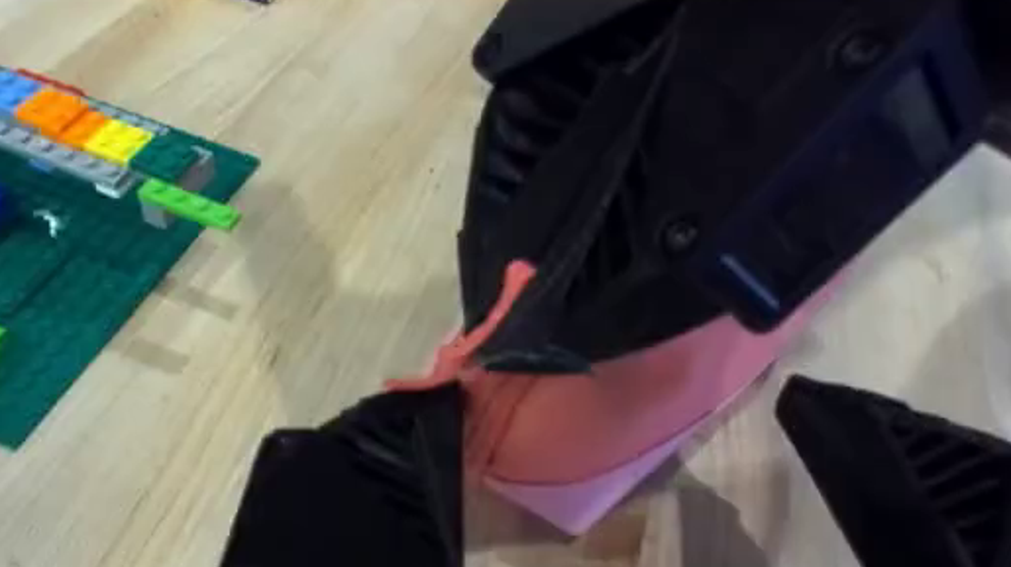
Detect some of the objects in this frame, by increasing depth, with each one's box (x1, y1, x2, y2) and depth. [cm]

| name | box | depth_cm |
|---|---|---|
| lime green lego brick | [137, 179, 241, 232] | 22.8 |
| orange lego brick | [14, 88, 88, 141] | 23.5 |
| gray lego brick | [139, 200, 173, 230] | 23.5 |
| lime green lego brick | [130, 135, 198, 182] | 23.5 |
| yellow lego brick | [84, 120, 153, 165] | 23.5 |
| orange lego brick | [59, 110, 108, 149] | 23.8 |
| gray lego brick | [177, 147, 216, 192] | 24.6 |

